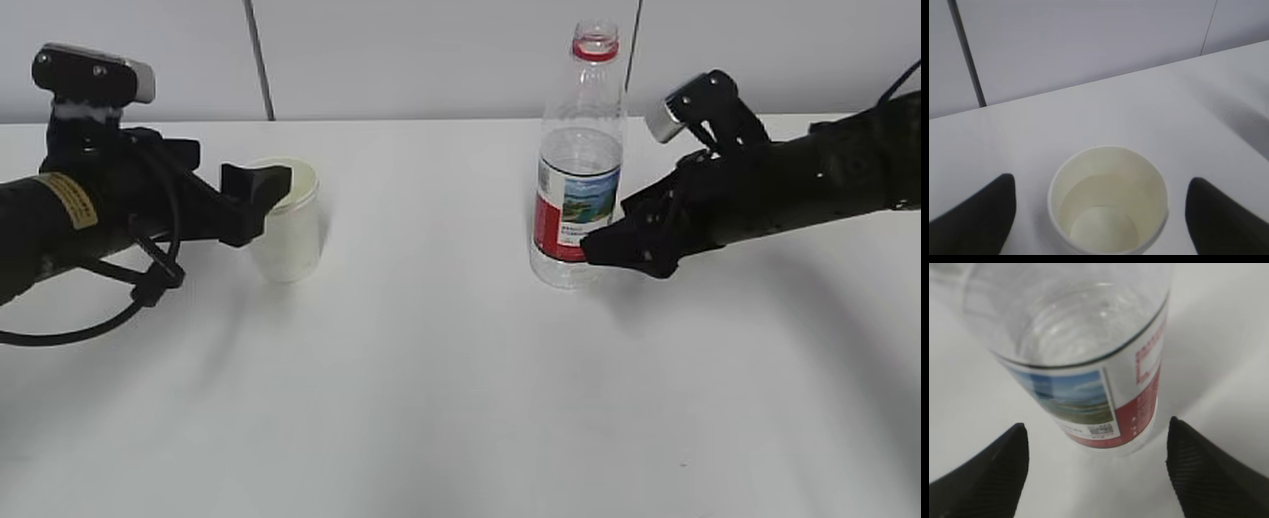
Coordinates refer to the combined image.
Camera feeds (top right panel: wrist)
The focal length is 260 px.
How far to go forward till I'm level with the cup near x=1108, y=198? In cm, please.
8.1 centimetres
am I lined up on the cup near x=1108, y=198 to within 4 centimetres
nope
